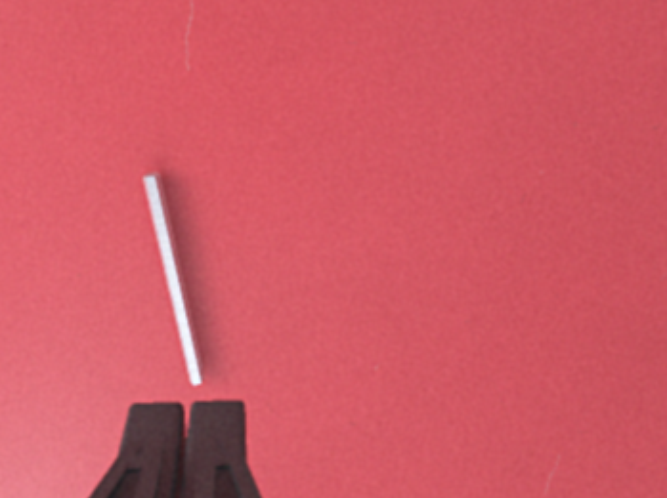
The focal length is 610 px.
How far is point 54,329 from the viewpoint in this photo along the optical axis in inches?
7.08

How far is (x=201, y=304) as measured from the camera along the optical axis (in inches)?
7.22

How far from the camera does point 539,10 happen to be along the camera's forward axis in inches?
6.32

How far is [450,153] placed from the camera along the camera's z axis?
0.174 m

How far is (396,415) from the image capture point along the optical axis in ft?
0.697

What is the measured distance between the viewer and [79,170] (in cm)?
16.0

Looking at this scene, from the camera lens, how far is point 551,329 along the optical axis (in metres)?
0.205
